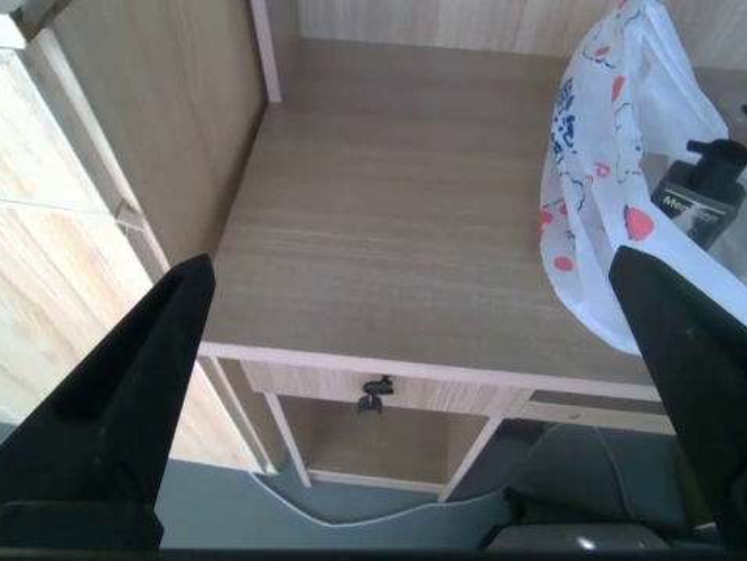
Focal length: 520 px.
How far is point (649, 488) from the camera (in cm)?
103.4
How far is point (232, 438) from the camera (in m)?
0.823
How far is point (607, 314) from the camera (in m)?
0.409
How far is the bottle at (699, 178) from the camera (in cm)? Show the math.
True span ~ 5.7 cm
Edges: (677, 162), (738, 208)
Apparent span = sqrt((738 - 677)**2 + (208 - 162)**2) = 76 px
Distance from the camera = focal length * true span / apparent span = 520 * 5.7 / 76 = 39.0 cm
